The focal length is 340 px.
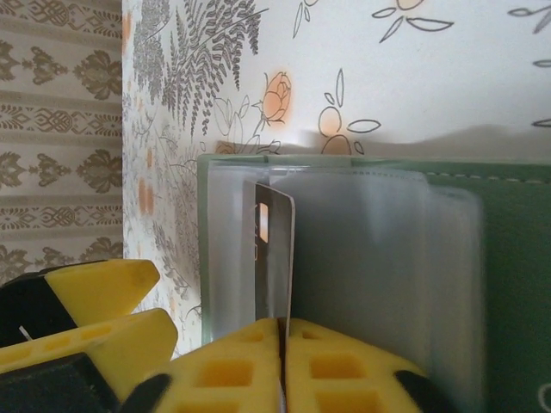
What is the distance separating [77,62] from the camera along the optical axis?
18.45 inches

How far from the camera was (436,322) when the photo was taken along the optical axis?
68mm

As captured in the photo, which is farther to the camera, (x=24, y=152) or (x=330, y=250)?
(x=24, y=152)

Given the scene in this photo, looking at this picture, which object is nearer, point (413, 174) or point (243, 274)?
point (413, 174)

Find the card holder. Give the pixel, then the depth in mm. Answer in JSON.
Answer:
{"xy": [516, 284], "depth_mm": 56}

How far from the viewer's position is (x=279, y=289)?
104 mm

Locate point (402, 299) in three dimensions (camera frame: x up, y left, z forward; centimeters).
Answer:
(-2.1, -2.8, 7.4)

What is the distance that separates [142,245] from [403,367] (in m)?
0.337

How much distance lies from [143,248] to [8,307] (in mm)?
167

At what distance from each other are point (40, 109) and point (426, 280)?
551 mm

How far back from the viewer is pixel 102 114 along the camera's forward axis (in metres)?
0.501

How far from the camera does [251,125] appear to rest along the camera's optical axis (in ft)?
0.451

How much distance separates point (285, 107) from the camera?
116mm

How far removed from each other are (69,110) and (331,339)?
0.535 meters

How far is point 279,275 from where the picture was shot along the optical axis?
0.341ft

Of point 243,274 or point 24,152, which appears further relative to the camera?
point 24,152

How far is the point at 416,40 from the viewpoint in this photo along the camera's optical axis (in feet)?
0.237

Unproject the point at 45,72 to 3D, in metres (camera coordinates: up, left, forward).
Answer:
(0.182, 0.317, 0.453)

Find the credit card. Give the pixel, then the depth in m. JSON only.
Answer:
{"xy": [275, 258], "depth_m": 0.107}
